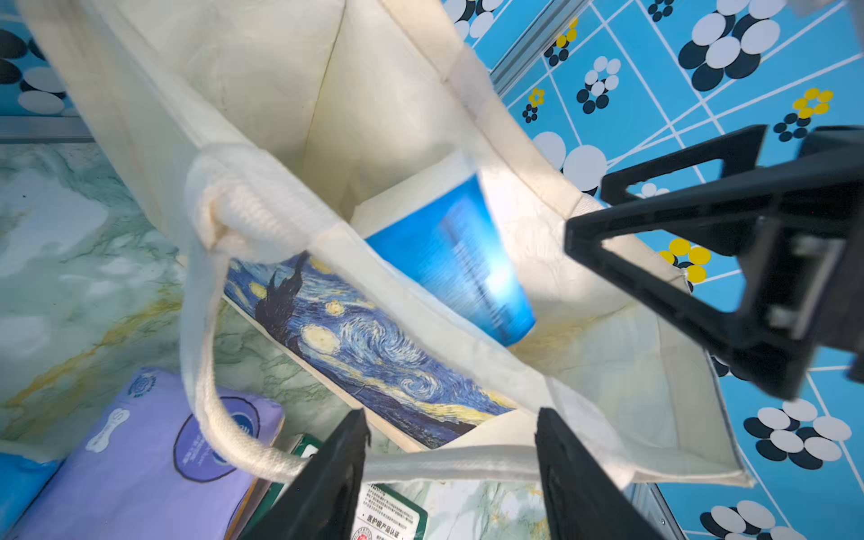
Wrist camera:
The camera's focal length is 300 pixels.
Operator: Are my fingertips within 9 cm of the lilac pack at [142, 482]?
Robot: No.
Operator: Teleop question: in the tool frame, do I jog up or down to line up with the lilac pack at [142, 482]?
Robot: Down.
